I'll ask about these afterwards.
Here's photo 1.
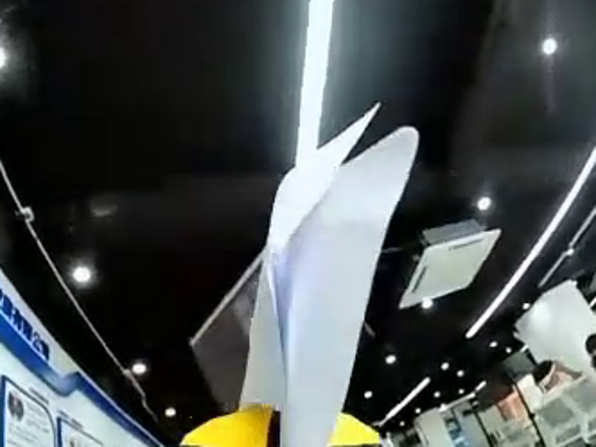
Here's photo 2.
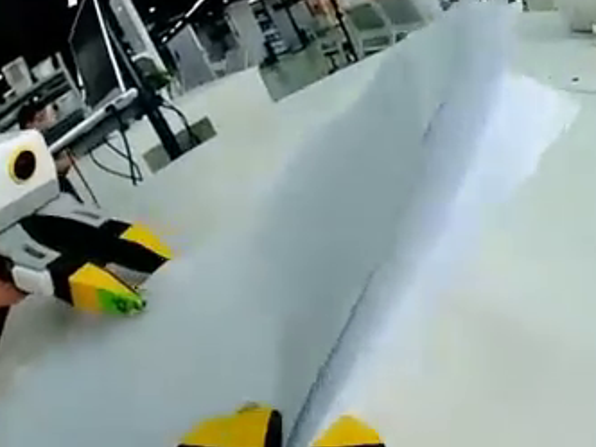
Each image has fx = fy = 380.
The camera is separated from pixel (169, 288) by 0.25m.
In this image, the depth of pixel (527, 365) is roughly 0.10m.
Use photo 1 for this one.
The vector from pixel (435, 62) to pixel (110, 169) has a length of 2.29m.
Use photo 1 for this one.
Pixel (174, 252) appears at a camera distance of 2.76m.
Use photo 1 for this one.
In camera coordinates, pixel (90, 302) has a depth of 2.86m.
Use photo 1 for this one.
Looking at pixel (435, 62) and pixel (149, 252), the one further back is pixel (149, 252).
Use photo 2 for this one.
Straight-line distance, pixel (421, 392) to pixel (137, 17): 3.73m.
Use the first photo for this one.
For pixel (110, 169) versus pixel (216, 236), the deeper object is pixel (216, 236).
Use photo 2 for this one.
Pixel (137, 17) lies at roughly 2.90m from the camera.
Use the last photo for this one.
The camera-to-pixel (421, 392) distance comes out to 0.12m.
